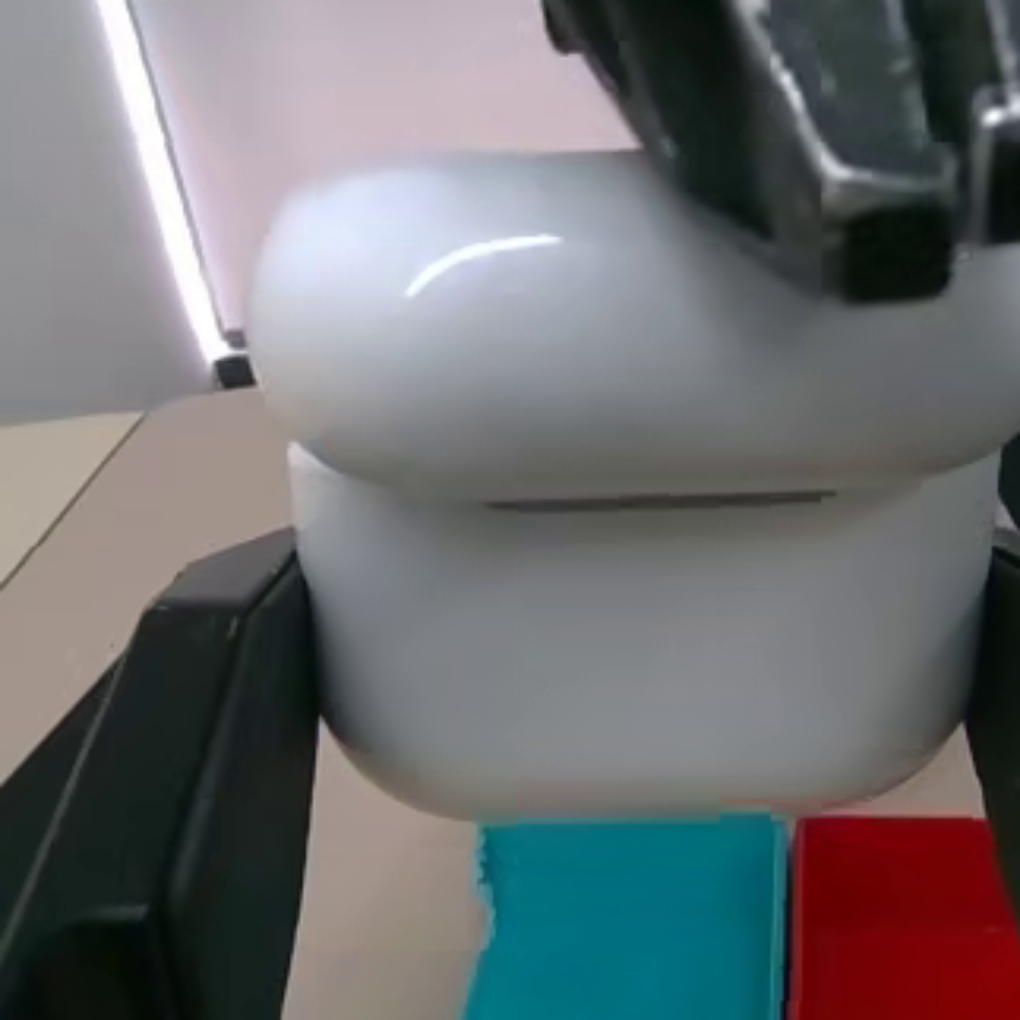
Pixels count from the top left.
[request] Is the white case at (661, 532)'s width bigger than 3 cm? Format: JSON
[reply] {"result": true}
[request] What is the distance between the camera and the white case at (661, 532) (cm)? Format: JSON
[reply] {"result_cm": 8.4}
